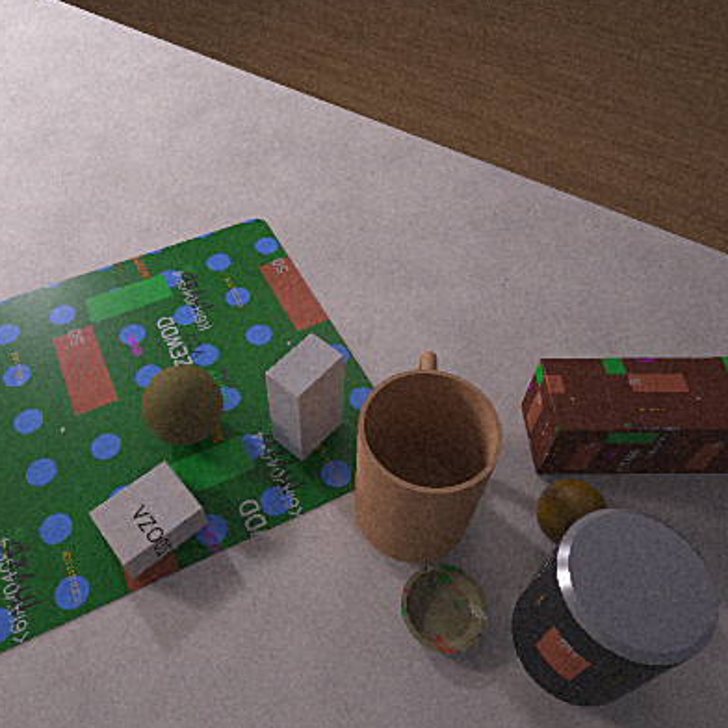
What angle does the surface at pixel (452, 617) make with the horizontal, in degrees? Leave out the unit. 0
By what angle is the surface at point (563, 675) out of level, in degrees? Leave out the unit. 90
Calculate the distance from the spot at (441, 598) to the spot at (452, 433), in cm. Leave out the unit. 10
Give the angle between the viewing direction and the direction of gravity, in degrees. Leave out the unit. 36
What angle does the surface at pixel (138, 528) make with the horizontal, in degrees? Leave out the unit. 0
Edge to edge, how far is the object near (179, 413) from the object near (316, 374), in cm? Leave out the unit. 4
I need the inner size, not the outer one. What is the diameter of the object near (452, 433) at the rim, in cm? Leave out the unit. 7
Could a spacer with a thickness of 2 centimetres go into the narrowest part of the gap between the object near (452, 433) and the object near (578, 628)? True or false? true
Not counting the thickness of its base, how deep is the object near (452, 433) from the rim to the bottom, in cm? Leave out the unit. 10
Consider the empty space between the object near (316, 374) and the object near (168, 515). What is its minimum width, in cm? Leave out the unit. 7
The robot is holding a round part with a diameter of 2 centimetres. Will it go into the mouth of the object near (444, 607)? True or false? true
